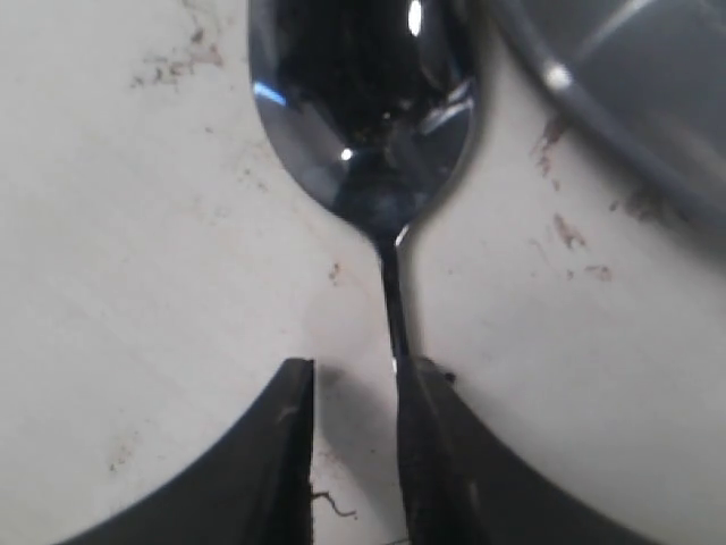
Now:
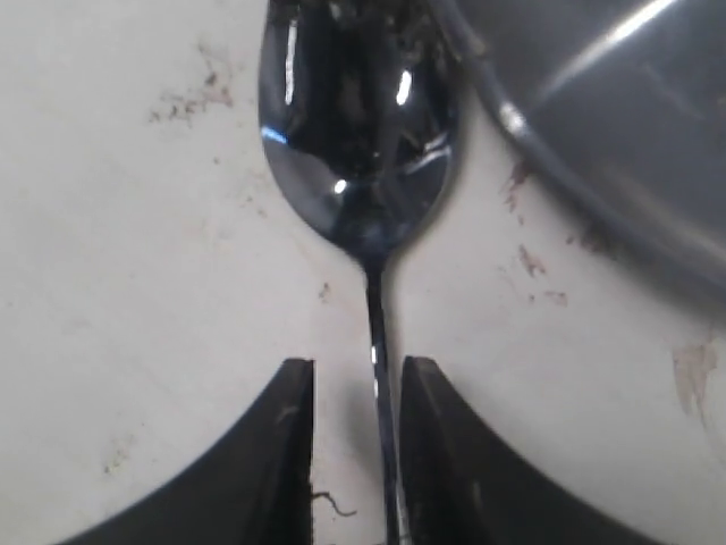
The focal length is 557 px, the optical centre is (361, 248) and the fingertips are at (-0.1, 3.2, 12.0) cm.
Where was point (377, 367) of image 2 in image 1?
[396, 351]
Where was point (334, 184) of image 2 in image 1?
[340, 151]
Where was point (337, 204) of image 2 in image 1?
[344, 174]
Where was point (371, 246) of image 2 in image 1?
[384, 221]
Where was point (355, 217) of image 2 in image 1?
[365, 188]
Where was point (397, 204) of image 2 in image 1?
[413, 171]
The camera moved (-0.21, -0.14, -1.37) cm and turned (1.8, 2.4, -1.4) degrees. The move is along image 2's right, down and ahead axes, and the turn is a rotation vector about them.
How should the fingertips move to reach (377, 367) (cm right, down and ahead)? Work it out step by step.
Same point in image 1: (396, 351)
Lens distortion: small
Without the rotation = (396, 351) rotated by (-1.8, -2.4, 1.4) degrees = (370, 370)
Disparity in x = 370 - 377 = -7 px, too small to triangulate
Depth by eye ~ 13.3 cm
Right of the camera = (x - centre x) * depth / focal length = (377 - 361) * 13.3 / 557 = 0.4 cm
Down from the camera = (y - centre y) * depth / focal length = (367 - 248) * 13.3 / 557 = 2.8 cm
From the fingertips = (right, down, depth) - fingertips = (0.4, 2.8, 13.3) - (-0.1, 3.2, 12.0) = (0.5, -0.4, 1.3) cm
Would the fingertips close on that exact spot? maybe
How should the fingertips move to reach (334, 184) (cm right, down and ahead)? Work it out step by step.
Same point in image 1: (340, 151)
Lens distortion: small
Without the rotation = (340, 151) rotated by (-1.8, -2.4, 1.4) degrees = (319, 168)
Disparity in y = 168 - 184 = -16 px
Pixels from centre = 168 - 248 = -80 px
Depth = (focal length * move down - pixels from centre * move ahead) / disparity = (557 * (-0.14) - (-80) * (-1.37)) / (-16) = (-77.98 - 109.6) / (-16) = -187.58 / (-16) = 11.7 cm
Right of the camera = (x - centre x) * depth / focal length = (334 - 361) * 11.7 / 557 = -0.6 cm
Down from the camera = (y - centre y) * depth / focal length = (184 - 248) * 11.7 / 557 = -1.3 cm
From the fingertips = (right, down, depth) - fingertips = (-0.6, -1.3, 11.7) - (-0.1, 3.2, 12.0) = (-0.5, -4.5, -0.3) cm
Would the fingertips close on that exact spot? no
